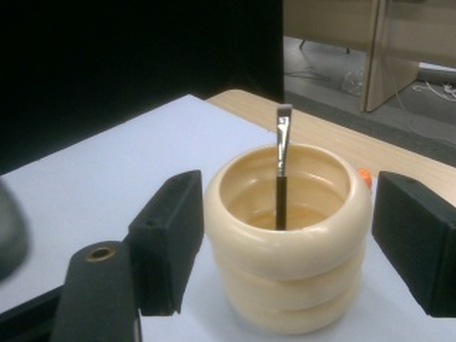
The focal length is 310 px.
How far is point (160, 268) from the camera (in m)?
0.07
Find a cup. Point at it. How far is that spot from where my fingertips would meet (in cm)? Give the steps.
Where the fingertips would meet: at (284, 188), depth ≈ 11.2 cm
Cup: at (287, 235), depth ≈ 15.8 cm
Forward = object depth − fingertip depth = 15.8 − 11.2 = 4.6 cm
Right of the fingertips ≈ 0.5 cm
Down from the fingertips ≈ 2.7 cm
Distance = √(forward² + right² + down²) = √(4.6² + 0.5² + 2.7²) = 5.4 cm
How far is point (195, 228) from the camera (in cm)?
9.1
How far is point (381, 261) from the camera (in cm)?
25.1
